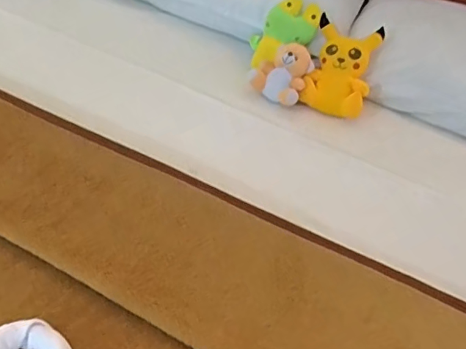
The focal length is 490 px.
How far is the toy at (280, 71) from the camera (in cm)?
100.3
